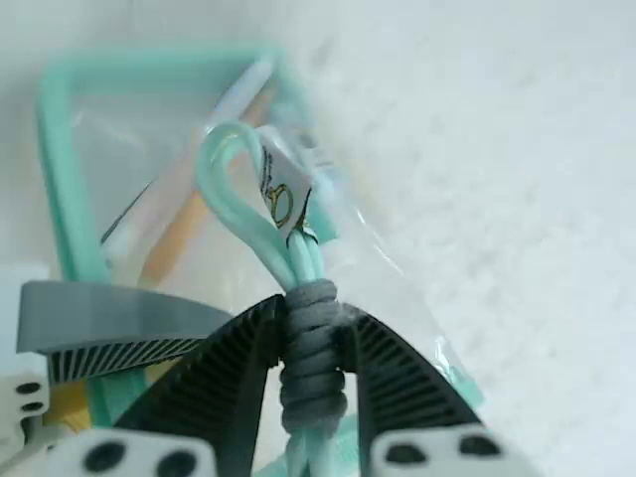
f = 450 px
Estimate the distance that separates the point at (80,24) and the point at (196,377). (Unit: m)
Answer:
0.246
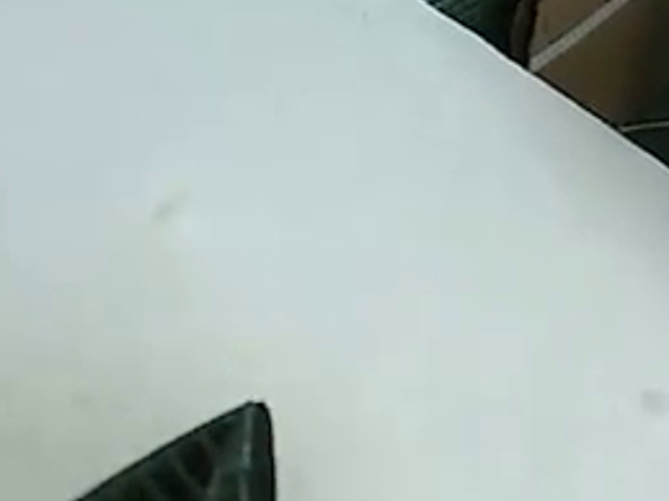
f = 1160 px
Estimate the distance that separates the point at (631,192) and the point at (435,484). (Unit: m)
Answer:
0.201
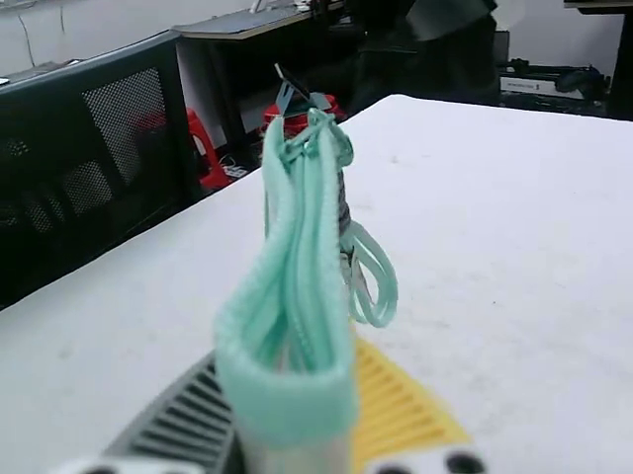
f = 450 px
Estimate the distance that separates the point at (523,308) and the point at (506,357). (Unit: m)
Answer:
0.055
